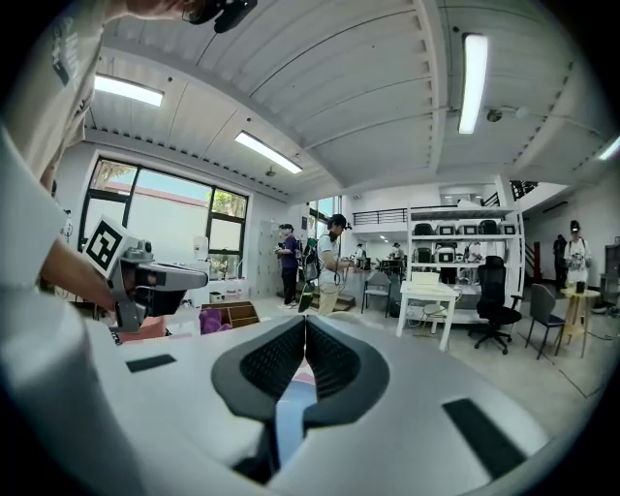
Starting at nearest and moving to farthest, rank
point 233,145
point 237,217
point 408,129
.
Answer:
point 408,129
point 233,145
point 237,217

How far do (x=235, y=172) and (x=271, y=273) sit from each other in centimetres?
254.6

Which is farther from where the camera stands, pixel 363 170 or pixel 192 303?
pixel 363 170

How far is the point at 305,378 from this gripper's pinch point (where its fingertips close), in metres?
0.354

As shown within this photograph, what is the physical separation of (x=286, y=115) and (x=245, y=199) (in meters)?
2.609

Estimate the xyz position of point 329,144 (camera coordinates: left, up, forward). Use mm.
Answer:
(-368, 1661, 2139)

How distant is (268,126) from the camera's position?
1560 mm

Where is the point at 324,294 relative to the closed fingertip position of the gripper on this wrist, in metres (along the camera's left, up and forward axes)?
(-0.188, -0.495, 1.466)

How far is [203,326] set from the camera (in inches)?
13.43

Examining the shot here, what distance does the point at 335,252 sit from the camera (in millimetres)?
1603

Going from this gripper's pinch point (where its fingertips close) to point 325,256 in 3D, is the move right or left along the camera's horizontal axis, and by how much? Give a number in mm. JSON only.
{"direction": "right", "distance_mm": 204}

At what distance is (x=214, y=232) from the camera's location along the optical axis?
10.236ft

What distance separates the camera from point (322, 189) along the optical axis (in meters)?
3.672

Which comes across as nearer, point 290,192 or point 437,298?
point 437,298

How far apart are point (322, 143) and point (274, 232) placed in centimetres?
223.4

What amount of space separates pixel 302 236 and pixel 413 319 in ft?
13.022

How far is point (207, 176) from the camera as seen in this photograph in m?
2.550

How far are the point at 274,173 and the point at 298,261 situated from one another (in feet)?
5.673

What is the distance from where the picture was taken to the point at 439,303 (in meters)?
1.578

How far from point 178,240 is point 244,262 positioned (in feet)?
5.362

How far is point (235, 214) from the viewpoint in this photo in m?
3.534

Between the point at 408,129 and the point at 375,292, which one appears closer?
the point at 408,129

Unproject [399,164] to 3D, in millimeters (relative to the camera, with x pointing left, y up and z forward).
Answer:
(-1800, 1581, 2378)

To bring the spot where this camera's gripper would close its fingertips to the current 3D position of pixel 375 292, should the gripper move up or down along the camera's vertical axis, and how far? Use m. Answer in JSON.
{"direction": "down", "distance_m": 0.869}

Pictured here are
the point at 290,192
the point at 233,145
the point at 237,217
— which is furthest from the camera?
the point at 290,192

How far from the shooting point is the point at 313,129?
1814 mm

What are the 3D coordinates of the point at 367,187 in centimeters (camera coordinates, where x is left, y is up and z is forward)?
(-135.1, 129.5, 304.1)
